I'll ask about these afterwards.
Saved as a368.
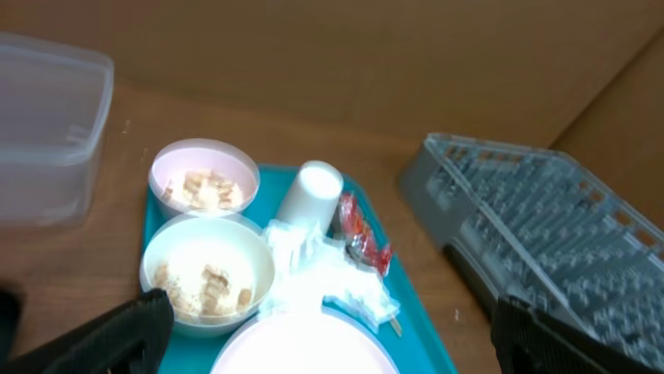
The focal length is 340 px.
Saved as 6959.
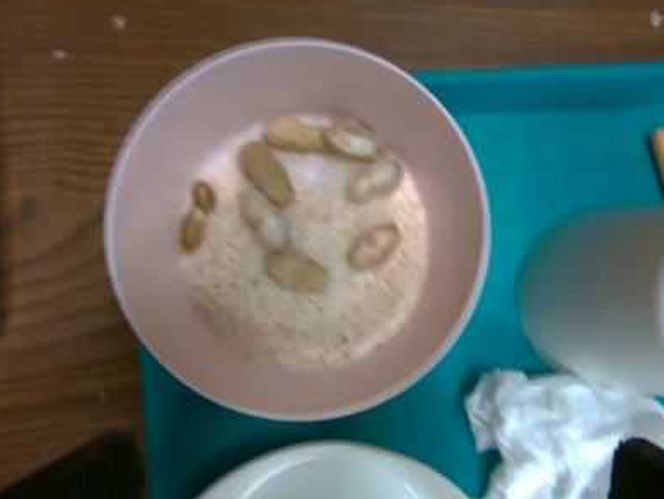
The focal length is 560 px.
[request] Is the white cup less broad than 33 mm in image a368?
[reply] no
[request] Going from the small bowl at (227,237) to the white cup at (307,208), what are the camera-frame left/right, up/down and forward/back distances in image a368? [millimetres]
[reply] right: 82 mm, up: 28 mm, forward: 42 mm
